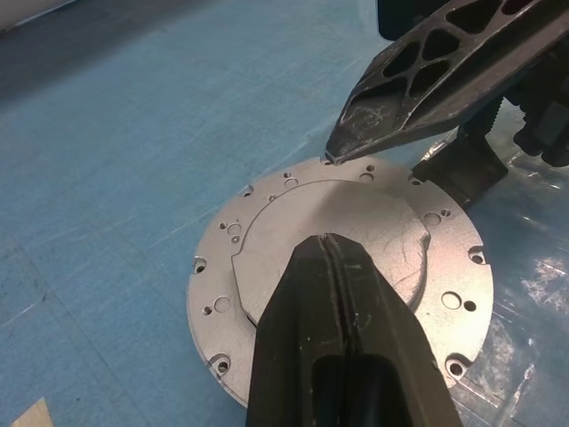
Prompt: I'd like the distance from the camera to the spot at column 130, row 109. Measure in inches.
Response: Looks like 10.8 in.

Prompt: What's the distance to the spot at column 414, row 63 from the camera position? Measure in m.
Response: Close to 0.091 m.

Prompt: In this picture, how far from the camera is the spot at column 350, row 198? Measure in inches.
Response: Around 5.2 in.

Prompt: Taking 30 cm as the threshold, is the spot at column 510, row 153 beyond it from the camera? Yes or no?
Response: no

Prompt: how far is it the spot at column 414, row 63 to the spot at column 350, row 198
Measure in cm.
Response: Roughly 5.4 cm in a straight line.

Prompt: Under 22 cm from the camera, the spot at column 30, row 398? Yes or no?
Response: yes

